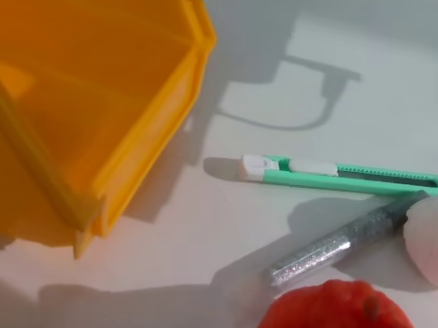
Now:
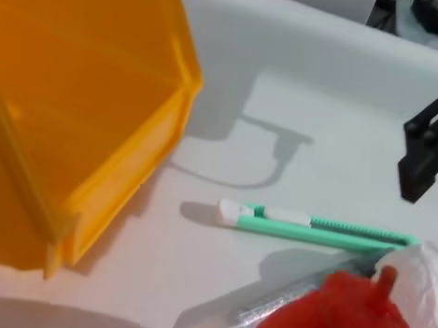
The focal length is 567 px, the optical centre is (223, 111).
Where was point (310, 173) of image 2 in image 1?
[333, 116]
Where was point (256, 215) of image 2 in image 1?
[281, 168]
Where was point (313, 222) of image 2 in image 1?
[340, 170]
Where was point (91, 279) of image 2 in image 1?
[122, 249]
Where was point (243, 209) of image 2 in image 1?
[267, 163]
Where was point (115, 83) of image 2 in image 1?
[125, 42]
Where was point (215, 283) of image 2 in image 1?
[245, 242]
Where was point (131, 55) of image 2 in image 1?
[139, 11]
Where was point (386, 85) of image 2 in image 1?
[406, 10]
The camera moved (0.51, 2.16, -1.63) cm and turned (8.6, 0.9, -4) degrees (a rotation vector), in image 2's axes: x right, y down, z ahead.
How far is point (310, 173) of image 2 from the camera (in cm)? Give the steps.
In image 1: (333, 116)
Lens distortion: small
With the camera's turn undone = (333, 116) rotated by (-8.6, -0.9, 4) degrees = (322, 209)
Parallax in y = 209 - 173 = 36 px
Pixels from centre = 209 - 111 = 98 px
Depth = (focal length × move down - pixels from centre × move ahead) / parallax = (567 × 2.16 - 98 × (-1.63)) / 36 = (1224.72 - (-159.74)) / 36 = 1384.46 / 36 = 38.5 cm
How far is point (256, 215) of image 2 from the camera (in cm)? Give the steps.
In image 1: (281, 168)
Lens distortion: small
With the camera's turn undone = (281, 168) rotated by (-8.6, -0.9, 4) degrees = (266, 259)
Parallax in y = 259 - 215 = 44 px
Pixels from centre = 259 - 111 = 148 px
Depth = (focal length × move down - pixels from centre × move ahead) / parallax = (567 × 2.16 - 148 × (-1.63)) / 44 = (1224.72 - (-241.24)) / 44 = 1465.96 / 44 = 33.3 cm
